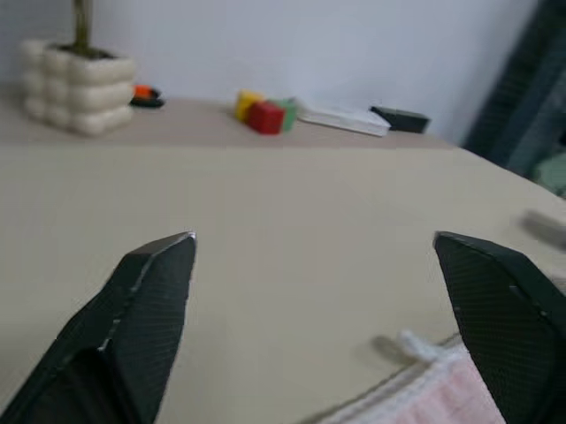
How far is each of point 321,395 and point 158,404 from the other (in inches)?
5.03

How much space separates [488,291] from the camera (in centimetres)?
7.6

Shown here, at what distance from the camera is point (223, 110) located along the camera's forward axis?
0.593 meters

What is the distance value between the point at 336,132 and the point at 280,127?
0.161 m

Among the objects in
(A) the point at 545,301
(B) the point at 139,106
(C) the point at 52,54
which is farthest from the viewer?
(B) the point at 139,106

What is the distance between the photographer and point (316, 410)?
0.561ft

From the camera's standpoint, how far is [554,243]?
18.07 inches

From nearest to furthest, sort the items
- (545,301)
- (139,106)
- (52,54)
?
1. (545,301)
2. (52,54)
3. (139,106)

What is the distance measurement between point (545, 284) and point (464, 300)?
22mm

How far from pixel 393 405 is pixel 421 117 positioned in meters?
0.765

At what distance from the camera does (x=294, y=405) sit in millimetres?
170

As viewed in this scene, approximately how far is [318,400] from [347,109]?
0.646 metres

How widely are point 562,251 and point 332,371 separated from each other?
422mm

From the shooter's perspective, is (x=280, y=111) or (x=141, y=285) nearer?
(x=141, y=285)

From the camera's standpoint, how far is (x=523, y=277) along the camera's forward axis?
6.8cm

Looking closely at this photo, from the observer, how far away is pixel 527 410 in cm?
6.5

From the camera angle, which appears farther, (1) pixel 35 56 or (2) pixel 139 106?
(2) pixel 139 106

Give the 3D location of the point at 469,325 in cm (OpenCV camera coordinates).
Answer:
(4.5, 2.8, 8.4)

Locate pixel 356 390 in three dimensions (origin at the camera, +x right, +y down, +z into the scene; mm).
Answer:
(40, 96, 187)

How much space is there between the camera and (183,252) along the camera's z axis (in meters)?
0.092

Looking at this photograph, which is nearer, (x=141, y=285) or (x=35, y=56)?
(x=141, y=285)

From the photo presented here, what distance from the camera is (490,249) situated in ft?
0.258

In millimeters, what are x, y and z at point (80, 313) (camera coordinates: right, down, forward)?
(-37, 18, 63)
